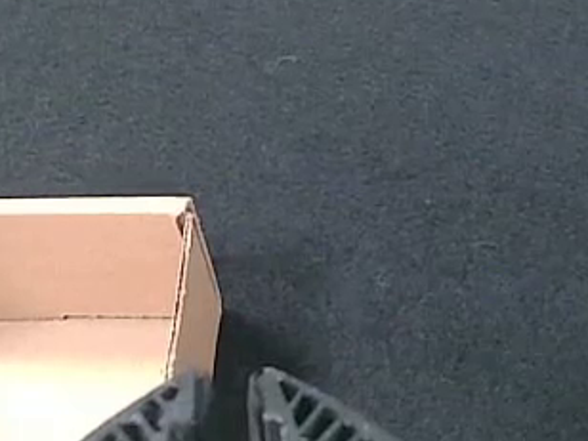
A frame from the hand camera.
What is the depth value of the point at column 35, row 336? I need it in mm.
278 mm

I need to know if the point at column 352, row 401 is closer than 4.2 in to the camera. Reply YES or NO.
NO

